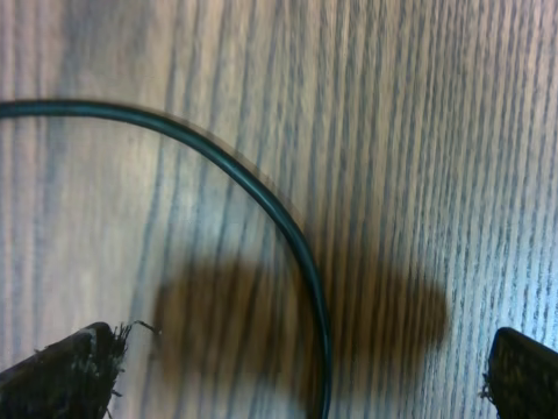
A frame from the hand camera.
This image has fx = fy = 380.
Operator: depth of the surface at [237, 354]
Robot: 0.117 metres
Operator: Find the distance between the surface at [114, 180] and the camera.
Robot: 0.120 metres
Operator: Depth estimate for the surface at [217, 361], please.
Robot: 0.118 metres
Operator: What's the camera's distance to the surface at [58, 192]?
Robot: 0.123 metres
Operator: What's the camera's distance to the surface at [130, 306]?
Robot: 0.121 metres
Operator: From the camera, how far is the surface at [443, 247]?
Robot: 0.108 metres
